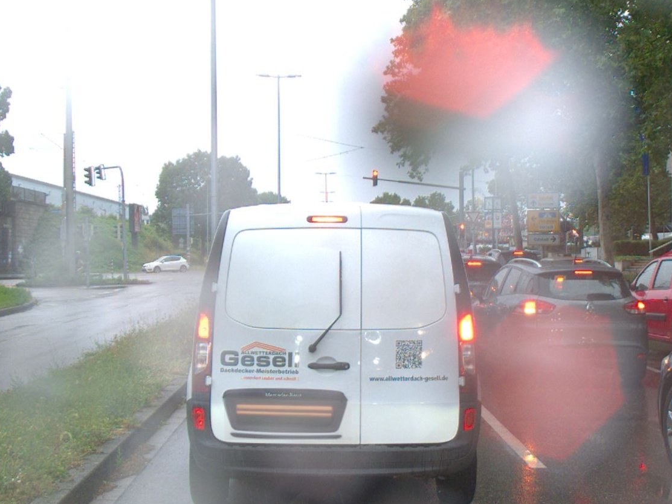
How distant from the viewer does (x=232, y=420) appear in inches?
215

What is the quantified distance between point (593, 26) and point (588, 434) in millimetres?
9803

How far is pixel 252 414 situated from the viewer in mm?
5421

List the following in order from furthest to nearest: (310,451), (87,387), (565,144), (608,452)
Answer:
(565,144)
(608,452)
(87,387)
(310,451)

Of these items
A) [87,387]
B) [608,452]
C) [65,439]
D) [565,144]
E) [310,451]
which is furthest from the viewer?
[565,144]

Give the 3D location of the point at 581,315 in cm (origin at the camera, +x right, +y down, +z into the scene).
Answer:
(286, 71, 1135)

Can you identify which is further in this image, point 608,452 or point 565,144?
point 565,144

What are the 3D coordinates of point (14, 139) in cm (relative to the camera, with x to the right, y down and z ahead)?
(-1034, -345, 3161)

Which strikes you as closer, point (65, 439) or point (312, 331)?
point (312, 331)

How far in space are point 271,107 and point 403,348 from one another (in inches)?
58.4

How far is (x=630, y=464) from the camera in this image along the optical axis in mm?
11359

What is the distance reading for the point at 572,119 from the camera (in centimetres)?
3329

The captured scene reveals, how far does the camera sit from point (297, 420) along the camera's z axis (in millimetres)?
5440

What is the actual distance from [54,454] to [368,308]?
2348 millimetres

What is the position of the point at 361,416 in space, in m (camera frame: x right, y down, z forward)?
(0.14, 0.87, 5.45)

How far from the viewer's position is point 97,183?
199ft

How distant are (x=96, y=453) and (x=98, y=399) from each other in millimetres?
1452

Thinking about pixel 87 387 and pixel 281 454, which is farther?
pixel 87 387

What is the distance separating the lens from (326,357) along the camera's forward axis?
5472 mm

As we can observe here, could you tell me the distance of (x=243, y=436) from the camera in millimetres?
5488

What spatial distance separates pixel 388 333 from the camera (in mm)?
5486

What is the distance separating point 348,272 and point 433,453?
1071 millimetres

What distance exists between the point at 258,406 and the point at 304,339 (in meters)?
0.44
